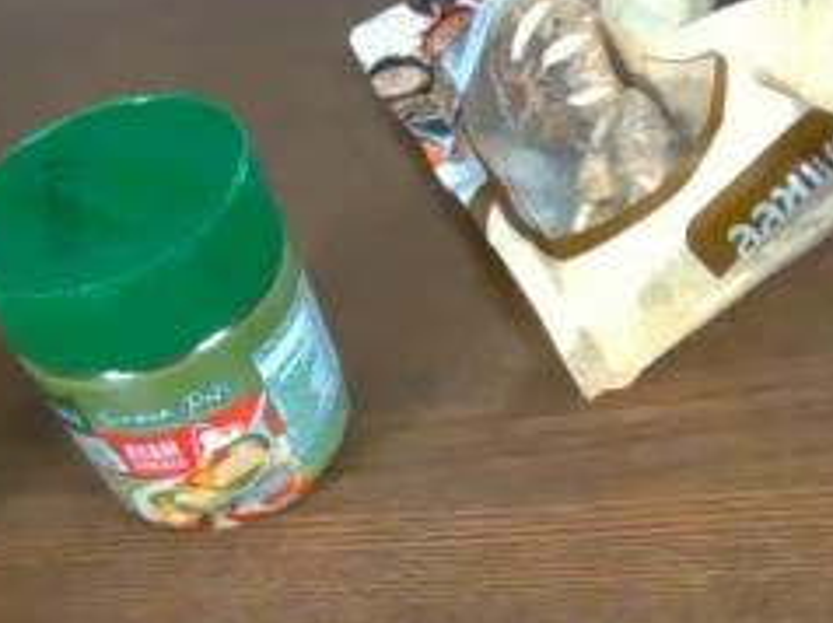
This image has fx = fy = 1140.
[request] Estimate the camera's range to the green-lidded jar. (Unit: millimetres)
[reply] Looks like 229 millimeters.
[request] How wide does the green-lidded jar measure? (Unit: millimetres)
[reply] Best guess: 61 millimeters.
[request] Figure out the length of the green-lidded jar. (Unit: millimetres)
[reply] It's 101 millimeters long.
